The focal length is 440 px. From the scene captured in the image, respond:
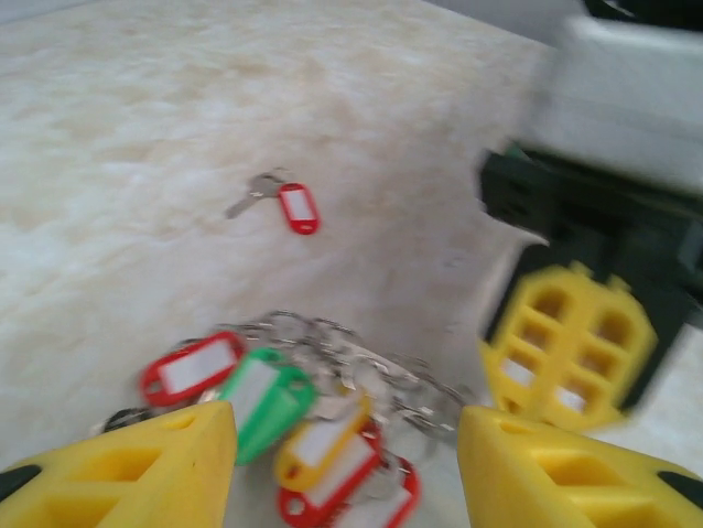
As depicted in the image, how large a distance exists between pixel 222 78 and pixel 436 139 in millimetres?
208

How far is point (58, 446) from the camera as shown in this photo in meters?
0.19

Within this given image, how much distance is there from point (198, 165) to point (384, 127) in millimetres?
164

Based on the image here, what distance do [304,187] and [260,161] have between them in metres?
0.05

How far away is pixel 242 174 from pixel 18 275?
15.3 cm

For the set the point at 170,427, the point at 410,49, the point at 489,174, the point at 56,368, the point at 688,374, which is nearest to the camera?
the point at 170,427

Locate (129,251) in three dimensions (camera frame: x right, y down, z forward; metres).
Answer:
(-0.134, -0.007, 0.258)

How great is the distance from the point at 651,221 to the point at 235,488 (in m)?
0.18

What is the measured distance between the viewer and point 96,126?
13.11 inches

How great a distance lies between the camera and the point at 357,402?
188mm

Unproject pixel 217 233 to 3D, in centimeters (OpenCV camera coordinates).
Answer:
(-8.6, -2.0, 27.8)

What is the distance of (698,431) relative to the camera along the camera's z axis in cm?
23.2

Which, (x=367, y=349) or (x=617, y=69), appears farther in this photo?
(x=367, y=349)

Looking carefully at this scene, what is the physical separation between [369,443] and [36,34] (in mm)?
491

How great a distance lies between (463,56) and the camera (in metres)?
0.51

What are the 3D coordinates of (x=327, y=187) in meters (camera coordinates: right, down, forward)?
(-0.018, -0.056, 0.321)

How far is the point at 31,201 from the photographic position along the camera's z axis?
274 mm

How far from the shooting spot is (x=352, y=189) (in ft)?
1.06

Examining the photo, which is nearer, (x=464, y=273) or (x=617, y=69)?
(x=617, y=69)

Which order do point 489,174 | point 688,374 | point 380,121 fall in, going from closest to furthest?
point 489,174 → point 688,374 → point 380,121

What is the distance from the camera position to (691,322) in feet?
0.41

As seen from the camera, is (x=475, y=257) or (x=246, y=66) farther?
(x=246, y=66)

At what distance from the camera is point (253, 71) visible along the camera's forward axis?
421 mm
